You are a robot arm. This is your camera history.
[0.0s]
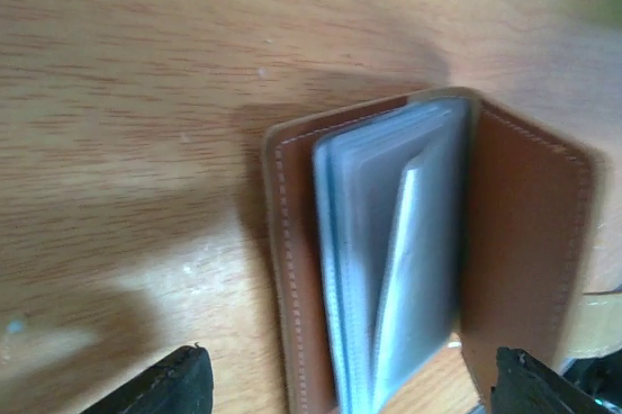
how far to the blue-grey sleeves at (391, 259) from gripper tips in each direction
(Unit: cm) right: 1.0cm, then up: 1.2cm, then forward: 2.7cm
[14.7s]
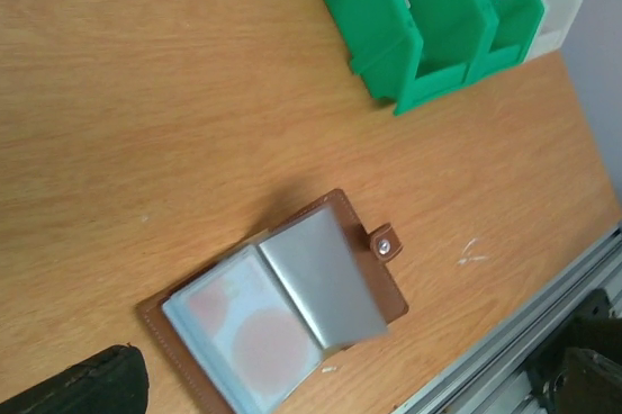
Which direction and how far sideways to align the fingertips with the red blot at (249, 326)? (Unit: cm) left: 6.6cm
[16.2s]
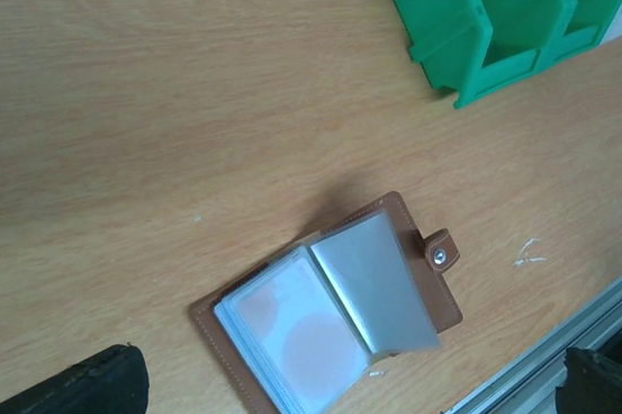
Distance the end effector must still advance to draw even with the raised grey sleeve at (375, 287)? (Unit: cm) 16.4cm
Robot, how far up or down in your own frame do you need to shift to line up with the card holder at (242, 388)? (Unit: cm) down: 13.4cm
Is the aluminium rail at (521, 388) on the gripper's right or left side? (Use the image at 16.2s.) right
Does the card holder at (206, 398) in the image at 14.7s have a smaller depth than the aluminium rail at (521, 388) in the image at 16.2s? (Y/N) Y
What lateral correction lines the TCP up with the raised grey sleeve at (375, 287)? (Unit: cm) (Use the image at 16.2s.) right: 1.4cm
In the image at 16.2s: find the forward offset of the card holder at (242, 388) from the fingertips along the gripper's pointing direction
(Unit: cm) 11.7cm
